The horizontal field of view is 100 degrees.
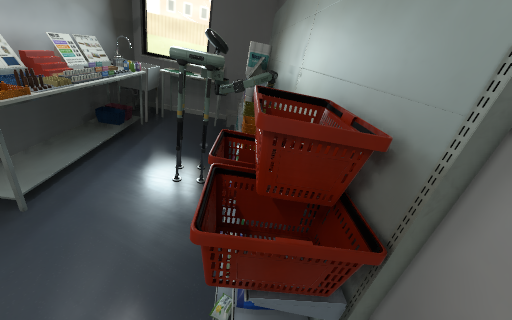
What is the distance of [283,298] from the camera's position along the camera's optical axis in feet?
1.895

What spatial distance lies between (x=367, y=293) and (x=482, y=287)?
24.5cm

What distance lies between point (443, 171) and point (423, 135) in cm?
8.9

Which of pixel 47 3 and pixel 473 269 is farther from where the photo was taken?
pixel 47 3

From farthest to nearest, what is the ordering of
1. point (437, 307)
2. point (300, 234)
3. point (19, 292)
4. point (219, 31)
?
point (219, 31) > point (19, 292) > point (300, 234) > point (437, 307)

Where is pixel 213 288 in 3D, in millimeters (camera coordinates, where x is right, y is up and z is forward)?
(-270, -816, 1367)

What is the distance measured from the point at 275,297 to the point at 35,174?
2273 mm

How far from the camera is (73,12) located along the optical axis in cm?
244.8

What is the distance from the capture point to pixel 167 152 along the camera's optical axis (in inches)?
111.23

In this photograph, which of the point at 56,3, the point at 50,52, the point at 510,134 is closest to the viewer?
the point at 510,134

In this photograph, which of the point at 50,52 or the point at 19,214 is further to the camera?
the point at 50,52

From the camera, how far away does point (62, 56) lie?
83.33 inches

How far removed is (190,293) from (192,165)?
158.3 cm

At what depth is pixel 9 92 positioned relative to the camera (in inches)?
53.05

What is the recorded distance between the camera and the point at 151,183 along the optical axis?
7.173ft

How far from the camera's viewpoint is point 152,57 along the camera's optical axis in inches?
156.47

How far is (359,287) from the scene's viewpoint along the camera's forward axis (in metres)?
0.575

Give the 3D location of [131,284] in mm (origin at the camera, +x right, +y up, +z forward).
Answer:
(-748, -748, 1293)

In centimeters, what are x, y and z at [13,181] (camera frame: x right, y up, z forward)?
(-166.9, -14.8, 148.1)

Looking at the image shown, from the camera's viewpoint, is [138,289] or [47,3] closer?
[138,289]

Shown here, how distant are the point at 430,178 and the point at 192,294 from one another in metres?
1.387

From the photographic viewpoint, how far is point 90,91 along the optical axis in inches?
115.39

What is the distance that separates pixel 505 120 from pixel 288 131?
355 millimetres
